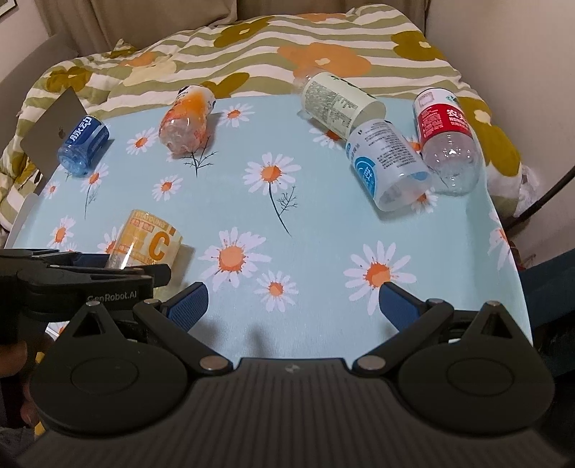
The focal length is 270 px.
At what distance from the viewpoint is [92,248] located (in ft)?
0.884

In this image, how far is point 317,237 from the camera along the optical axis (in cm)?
25.1

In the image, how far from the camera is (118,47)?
1163 mm

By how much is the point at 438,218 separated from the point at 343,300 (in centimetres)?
13.2

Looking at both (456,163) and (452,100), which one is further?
(452,100)

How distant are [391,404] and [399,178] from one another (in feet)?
0.643

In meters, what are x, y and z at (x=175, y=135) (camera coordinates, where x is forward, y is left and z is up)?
(0.293, 0.141, 0.108)

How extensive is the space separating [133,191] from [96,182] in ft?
0.317

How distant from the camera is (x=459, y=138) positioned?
0.729ft

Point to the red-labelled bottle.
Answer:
[446, 133]

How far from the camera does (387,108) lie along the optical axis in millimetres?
336

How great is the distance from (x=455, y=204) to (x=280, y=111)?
0.840 ft

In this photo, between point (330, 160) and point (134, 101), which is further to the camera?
point (134, 101)

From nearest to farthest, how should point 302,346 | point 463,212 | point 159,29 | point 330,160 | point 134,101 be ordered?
point 302,346 → point 463,212 → point 330,160 → point 134,101 → point 159,29

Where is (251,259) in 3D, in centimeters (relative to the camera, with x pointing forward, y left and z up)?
(24.6, 3.7, -3.3)

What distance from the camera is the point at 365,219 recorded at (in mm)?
255

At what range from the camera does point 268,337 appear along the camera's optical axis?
0.209 metres

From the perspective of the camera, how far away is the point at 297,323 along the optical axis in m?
0.213
